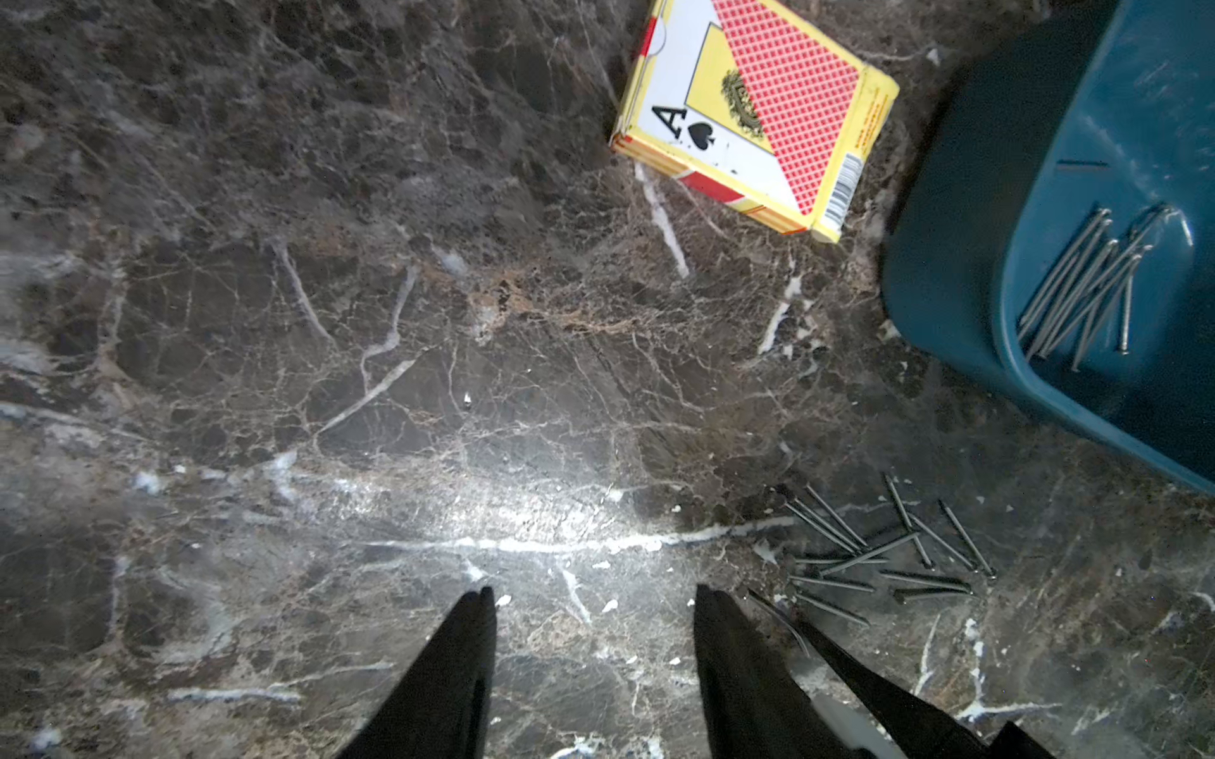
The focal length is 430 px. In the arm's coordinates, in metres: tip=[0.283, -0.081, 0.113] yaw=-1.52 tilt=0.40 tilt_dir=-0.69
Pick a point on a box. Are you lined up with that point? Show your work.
Box: at (753, 109)
Going straight down, the gripper lands at: (535, 450)
Gap right in the image ≈ 0.085 m
Gap up in the image ≈ 0.130 m
Image right, in the arm's axes = (cos(yaw), sin(yaw)) = (cos(-1.52), sin(-1.52)) = (0.051, -0.999)
Image up, in the arm's axes = (-sin(yaw), cos(yaw)) = (0.999, 0.051)
Move = gap right * image right + gap up * image up = 0.085 * (0.051, -0.999) + 0.130 * (0.999, 0.051) = (0.134, -0.078) m
New position = tip + move = (0.283, -0.081) + (0.134, -0.078) = (0.417, -0.159) m
Length of the move = sqrt(0.134^2 + (-0.078)^2) = 0.155 m
Lined up (within 0.02 m)? 0.155 >= 0.02, so no
